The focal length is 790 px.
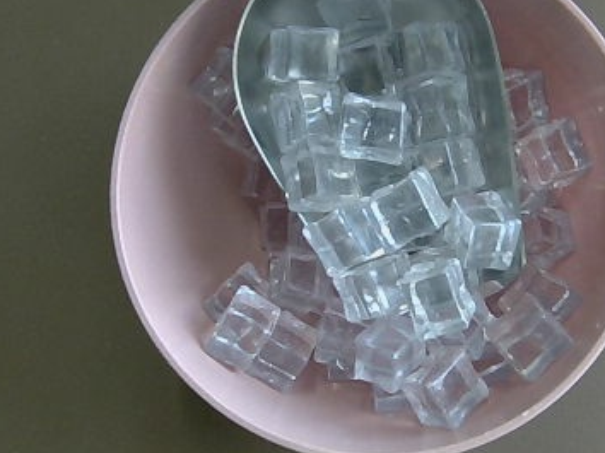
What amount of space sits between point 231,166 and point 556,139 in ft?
0.475

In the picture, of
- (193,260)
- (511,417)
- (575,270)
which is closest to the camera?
(511,417)

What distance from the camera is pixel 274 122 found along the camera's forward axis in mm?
310

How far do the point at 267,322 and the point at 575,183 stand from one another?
0.143 metres

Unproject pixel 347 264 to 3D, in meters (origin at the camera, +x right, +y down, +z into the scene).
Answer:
(0.017, 0.014, 0.301)

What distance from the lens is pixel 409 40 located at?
30.2 cm

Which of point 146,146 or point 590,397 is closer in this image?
point 146,146

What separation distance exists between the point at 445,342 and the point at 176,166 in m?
0.133

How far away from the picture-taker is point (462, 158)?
297 mm

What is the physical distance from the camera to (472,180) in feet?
0.975

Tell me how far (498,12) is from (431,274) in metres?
0.112

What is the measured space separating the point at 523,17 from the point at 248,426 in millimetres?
190

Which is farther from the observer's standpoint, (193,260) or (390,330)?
(193,260)

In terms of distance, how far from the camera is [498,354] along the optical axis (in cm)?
30.2

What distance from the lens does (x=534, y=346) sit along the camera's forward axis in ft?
0.982

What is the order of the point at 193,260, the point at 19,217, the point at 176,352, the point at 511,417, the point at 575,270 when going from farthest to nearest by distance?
the point at 19,217
the point at 193,260
the point at 575,270
the point at 176,352
the point at 511,417

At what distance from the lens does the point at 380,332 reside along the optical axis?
30.1 cm

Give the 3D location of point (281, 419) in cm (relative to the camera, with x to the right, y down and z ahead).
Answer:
(-0.8, 7.4, 30.2)

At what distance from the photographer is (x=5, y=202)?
414mm

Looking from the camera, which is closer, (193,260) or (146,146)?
(146,146)

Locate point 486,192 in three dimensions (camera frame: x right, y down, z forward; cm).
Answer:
(7.0, -1.3, 29.6)

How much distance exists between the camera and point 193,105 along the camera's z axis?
13.27 inches

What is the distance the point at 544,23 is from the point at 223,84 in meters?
0.132
